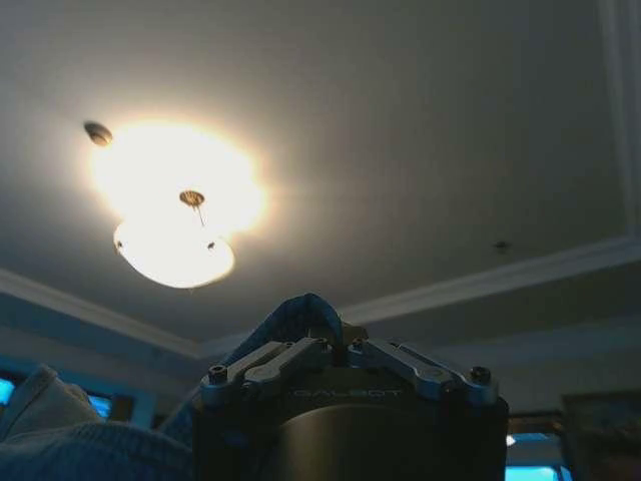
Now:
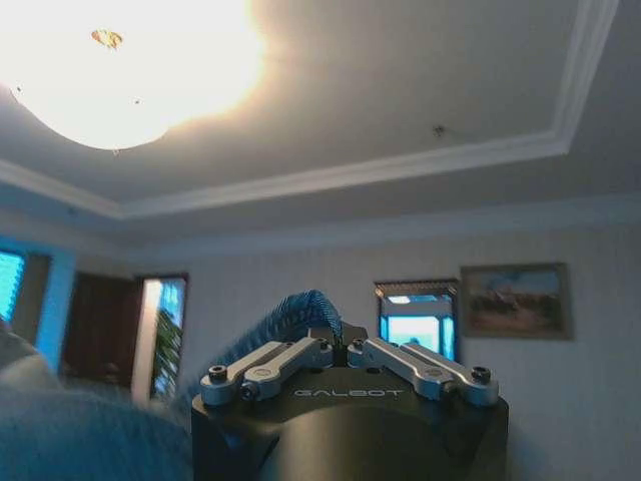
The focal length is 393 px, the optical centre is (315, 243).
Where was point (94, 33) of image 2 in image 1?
[182, 195]
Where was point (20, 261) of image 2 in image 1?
[108, 405]
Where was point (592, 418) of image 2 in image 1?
out of view
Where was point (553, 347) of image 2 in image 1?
out of view
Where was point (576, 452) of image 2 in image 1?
out of view
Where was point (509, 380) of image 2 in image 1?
out of view
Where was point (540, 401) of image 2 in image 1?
out of view
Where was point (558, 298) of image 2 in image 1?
out of view
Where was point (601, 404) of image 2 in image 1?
out of view
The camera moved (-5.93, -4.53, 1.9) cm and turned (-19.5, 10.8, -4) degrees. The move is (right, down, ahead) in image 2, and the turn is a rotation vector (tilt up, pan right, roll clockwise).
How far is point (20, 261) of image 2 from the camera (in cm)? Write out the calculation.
In image 1: (108, 405)
Lens distortion: small
Without the rotation = (108, 405) rotated by (19.5, -10.8, 4) degrees = (15, 256)
Shift in x = 15 - 20 = -5 px, too small to triangulate
Depth ≈ 410.4 cm
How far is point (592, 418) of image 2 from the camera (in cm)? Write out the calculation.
In image 1: out of view, so can't triangulate
Depth ≈ 259.0 cm
